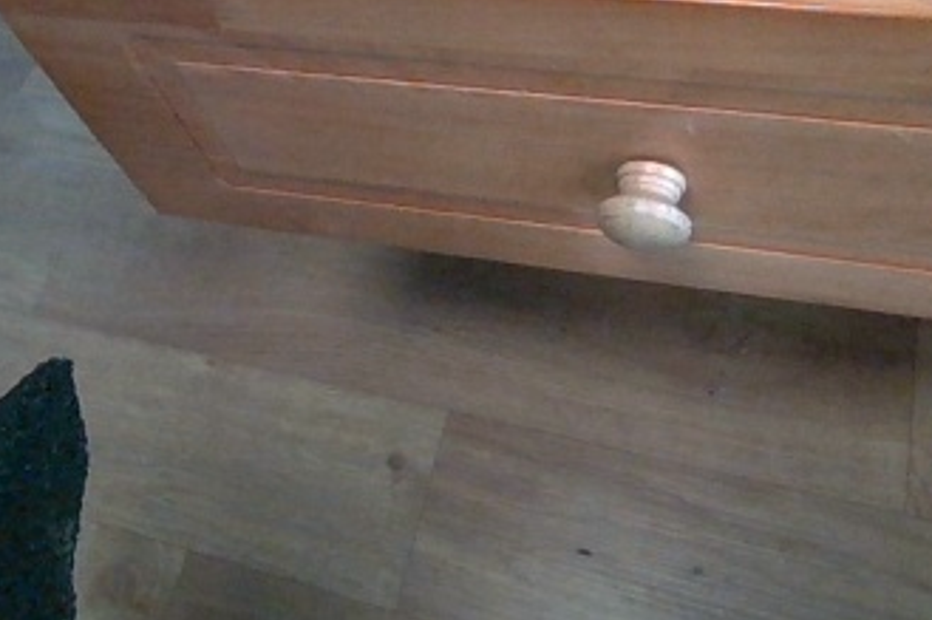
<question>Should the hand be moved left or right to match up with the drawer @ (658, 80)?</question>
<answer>Easy: right.</answer>
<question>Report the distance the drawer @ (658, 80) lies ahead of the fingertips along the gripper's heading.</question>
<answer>161 mm forward.</answer>
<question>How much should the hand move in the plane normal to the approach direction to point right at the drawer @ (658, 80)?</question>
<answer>Go 44 mm right and 49 mm down.</answer>
